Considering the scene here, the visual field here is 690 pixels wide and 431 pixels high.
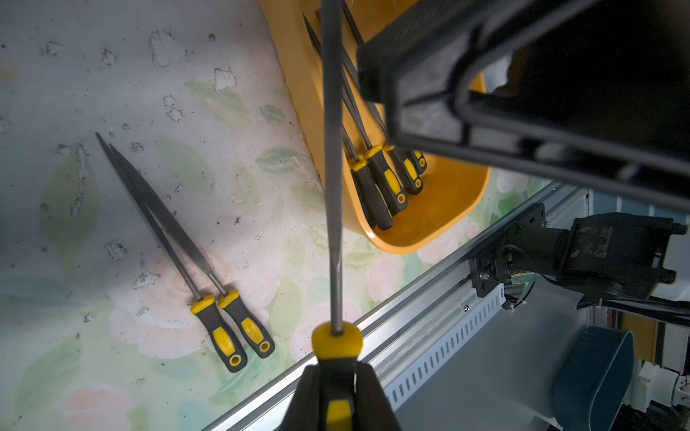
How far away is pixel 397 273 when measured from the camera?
27.6 centimetres

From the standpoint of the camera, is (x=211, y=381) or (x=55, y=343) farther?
(x=211, y=381)

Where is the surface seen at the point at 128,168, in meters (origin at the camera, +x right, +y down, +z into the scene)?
(-0.132, -0.034, 0.152)

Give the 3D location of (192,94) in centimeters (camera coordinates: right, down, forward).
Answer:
(-10.0, -8.4, 16.4)

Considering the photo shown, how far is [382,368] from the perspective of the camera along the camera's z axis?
0.916ft

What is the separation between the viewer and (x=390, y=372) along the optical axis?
0.286m

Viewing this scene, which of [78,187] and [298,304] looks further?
[298,304]

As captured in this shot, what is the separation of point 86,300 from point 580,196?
0.726m

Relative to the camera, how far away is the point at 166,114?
159 mm

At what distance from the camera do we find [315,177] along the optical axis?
0.214 meters

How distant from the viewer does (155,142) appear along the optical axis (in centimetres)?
15.8

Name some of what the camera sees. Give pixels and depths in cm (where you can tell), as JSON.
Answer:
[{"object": "counter", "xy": [111, 93], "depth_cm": 14.5}, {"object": "storage box", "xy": [448, 224]}]

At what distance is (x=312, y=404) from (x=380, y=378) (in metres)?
0.246

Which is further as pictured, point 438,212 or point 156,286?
point 438,212

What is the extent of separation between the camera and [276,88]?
190 millimetres

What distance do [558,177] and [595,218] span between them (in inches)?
14.11

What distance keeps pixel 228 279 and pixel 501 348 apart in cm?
44.7

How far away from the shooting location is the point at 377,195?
0.208 m
